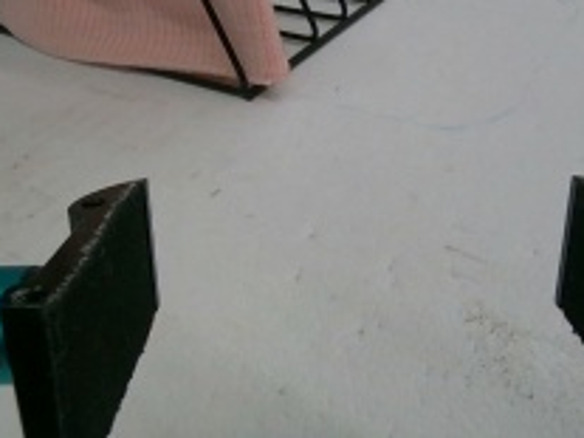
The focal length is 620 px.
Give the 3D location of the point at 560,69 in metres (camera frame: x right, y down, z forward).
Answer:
(0.123, -0.069, 0.277)

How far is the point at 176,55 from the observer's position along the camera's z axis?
0.950 feet

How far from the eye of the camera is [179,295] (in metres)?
0.18

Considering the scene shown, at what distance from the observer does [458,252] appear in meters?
0.19

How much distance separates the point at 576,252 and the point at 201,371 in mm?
99

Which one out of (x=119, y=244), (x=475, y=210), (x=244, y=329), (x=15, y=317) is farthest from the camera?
(x=475, y=210)

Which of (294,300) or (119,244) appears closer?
(119,244)

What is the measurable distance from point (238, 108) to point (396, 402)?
157mm

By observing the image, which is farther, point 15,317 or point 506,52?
point 506,52

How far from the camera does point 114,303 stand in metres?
0.08

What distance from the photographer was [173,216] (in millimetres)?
213

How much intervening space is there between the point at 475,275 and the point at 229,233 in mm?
79

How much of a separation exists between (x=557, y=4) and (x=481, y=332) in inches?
9.72

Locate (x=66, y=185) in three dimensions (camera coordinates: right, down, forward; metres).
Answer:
(-0.085, -0.013, 0.231)

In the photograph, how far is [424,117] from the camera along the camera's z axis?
253 mm

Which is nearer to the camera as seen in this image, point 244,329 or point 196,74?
point 244,329

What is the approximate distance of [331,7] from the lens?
0.35 meters

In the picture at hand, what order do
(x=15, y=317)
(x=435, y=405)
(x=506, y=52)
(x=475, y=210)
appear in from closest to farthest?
(x=15, y=317) → (x=435, y=405) → (x=475, y=210) → (x=506, y=52)

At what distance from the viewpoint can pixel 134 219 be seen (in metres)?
0.09

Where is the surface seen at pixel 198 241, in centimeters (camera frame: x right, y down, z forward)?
(-3.0, 0.7, 20.2)

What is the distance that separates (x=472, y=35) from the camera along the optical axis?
312mm

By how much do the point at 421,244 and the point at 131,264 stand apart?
0.12 m

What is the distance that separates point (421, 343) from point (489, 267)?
37mm
